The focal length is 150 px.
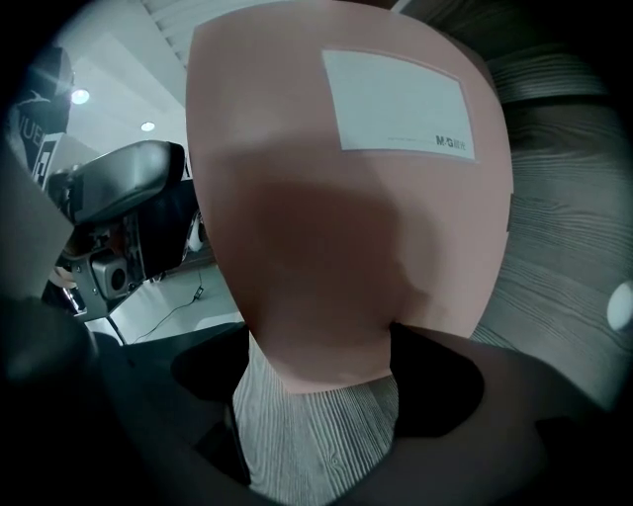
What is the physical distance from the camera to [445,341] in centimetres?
4.5
